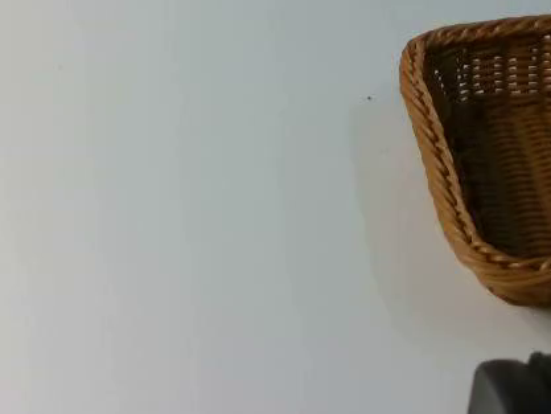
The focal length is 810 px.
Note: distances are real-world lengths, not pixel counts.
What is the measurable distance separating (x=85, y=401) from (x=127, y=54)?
0.297 metres

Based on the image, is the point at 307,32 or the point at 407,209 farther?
the point at 307,32

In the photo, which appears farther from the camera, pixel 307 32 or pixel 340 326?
pixel 307 32

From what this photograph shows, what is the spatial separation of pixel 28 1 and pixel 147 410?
40.3 cm

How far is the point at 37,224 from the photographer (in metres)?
0.522

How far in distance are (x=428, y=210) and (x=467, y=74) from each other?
102 millimetres

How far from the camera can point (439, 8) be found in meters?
0.658

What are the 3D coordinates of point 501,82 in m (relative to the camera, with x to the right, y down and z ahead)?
(0.152, -0.084, 0.559)

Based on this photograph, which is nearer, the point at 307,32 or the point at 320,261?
the point at 320,261

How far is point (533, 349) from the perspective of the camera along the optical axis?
0.459m

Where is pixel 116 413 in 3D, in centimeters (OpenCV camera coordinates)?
(-8.5, 11.1, 43.7)

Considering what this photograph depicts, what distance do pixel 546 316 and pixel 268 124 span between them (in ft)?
0.735

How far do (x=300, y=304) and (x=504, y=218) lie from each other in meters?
0.136

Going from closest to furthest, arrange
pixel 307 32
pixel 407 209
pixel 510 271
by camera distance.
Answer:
pixel 510 271 < pixel 407 209 < pixel 307 32

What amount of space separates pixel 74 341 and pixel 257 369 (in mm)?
107

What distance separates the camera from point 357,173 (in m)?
0.544

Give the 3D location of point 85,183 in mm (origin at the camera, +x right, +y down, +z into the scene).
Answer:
(-129, -16, 544)

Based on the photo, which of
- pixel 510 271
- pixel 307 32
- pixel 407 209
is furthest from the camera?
pixel 307 32

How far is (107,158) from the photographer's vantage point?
0.560 m

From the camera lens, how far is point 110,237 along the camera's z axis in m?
0.514

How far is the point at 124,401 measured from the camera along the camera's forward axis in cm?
44.1

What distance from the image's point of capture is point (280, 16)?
65.9 cm

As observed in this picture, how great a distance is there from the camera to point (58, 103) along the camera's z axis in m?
0.598
